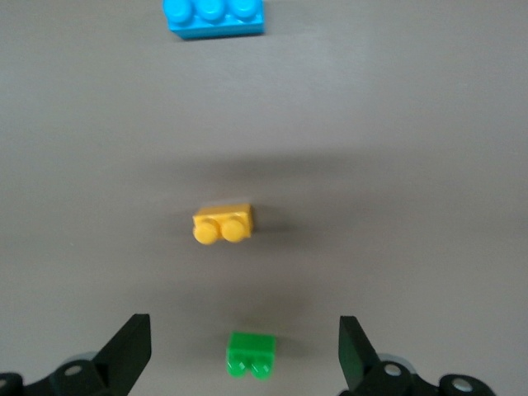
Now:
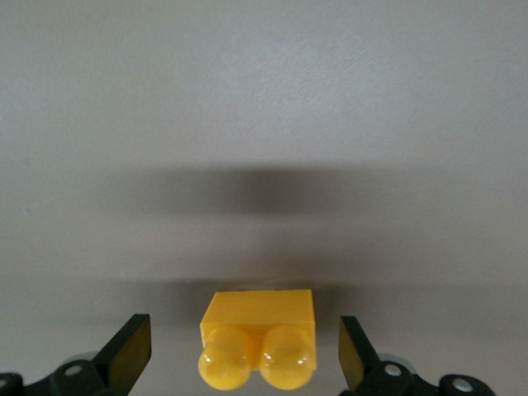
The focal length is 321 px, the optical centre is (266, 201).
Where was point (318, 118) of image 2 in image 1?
[246, 116]
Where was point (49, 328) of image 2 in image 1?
[115, 234]
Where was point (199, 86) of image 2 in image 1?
[186, 102]
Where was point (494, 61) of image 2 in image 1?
[326, 85]
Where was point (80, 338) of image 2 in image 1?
[132, 238]
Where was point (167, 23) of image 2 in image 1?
[168, 72]
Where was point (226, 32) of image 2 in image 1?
[197, 76]
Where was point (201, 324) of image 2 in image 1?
[195, 218]
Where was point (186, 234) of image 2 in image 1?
[184, 178]
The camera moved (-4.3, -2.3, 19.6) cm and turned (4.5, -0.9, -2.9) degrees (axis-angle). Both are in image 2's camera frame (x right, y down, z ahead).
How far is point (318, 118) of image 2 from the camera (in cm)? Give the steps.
Match in image 1: (246, 116)
Lens distortion: small
Without the rotation = (246, 116) rotated by (-4.5, 0.9, 2.9) degrees = (255, 142)
Disparity in x = 255 − 318 = -63 px
Pixels from centre = 255 − 266 = -11 px
Depth = (focal length × move right − pixels from centre × move ahead) / disparity = (321 × (-4.3) − (-11) × 19.6) / (-63) = (-1380.3 − (-215.6)) / (-63) = -1164.7 / (-63) = 18.5 cm
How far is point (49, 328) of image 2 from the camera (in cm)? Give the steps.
Match in image 1: (115, 234)
Lens distortion: small
Without the rotation = (115, 234) rotated by (-4.5, 0.9, 2.9) degrees = (117, 252)
Disparity in y = 252 − 328 = -76 px
Pixels from centre = 252 − 201 = 51 px
Depth = (focal length × move down − pixels from centre × move ahead) / disparity = (321 × (-2.3) − 51 × 19.6) / (-76) = (-738.3 − 999.6) / (-76) = -1737.9 / (-76) = 22.9 cm
